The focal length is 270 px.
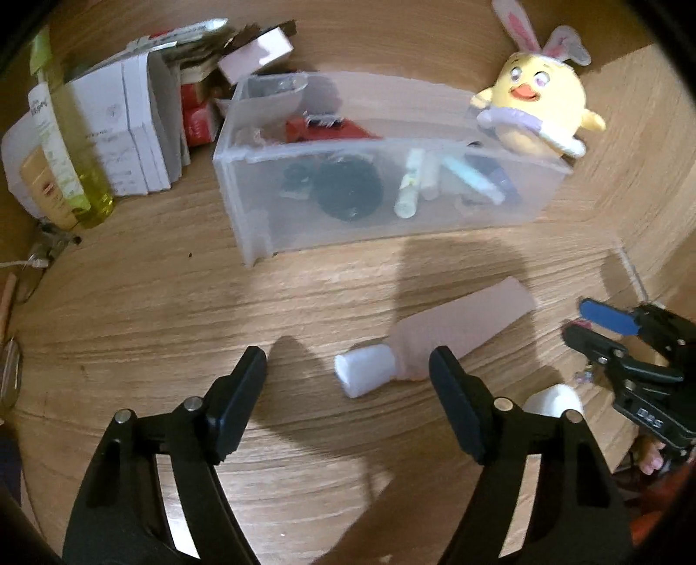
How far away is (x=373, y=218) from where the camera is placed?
158mm

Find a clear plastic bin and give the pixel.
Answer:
[261, 226]

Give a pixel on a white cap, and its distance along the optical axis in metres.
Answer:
(365, 374), 0.114 metres

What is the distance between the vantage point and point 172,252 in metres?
0.158

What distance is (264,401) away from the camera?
11.5cm

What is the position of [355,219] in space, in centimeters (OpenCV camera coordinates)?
(0.5, -3.6, 15.5)

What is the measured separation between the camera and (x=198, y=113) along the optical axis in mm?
193

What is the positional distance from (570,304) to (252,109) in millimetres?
335

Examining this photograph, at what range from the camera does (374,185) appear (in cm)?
13.3

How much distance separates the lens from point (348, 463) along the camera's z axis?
0.101 metres

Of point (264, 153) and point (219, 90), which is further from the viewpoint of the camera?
point (219, 90)

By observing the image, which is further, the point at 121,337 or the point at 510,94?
the point at 510,94

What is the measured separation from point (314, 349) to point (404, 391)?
51 millimetres

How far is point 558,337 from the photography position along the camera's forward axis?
0.480 ft

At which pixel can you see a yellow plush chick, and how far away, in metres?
(535, 108), 0.226 metres

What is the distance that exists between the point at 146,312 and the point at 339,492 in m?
0.148

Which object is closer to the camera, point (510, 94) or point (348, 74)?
point (348, 74)

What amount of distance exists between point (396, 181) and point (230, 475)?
0.171m

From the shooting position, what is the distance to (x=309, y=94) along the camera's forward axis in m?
0.207

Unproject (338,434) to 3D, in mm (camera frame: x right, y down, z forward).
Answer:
(-4, 72, 109)

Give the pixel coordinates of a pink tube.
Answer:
[452, 330]

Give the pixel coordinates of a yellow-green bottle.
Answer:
(69, 143)
